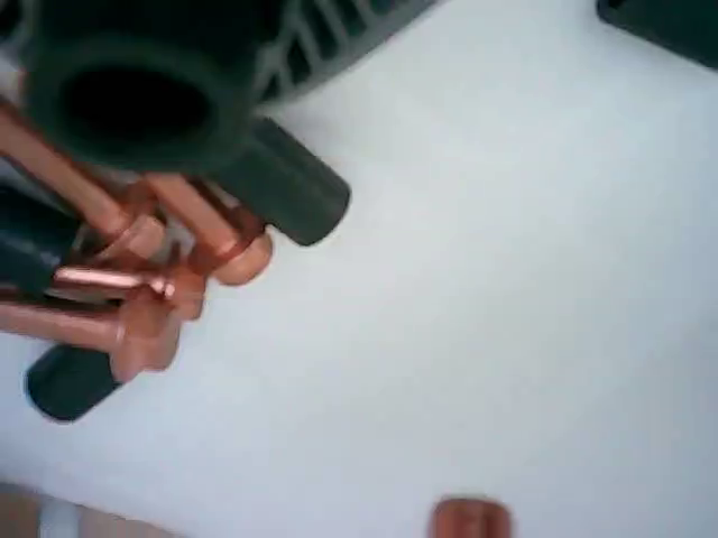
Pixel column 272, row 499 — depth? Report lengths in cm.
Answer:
17.7cm.
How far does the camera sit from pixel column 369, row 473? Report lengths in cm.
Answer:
17.8cm.
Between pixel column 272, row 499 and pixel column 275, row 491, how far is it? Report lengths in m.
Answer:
0.003m.
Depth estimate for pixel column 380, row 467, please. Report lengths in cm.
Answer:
17.8cm.
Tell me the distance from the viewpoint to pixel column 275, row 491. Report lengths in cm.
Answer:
17.7cm.
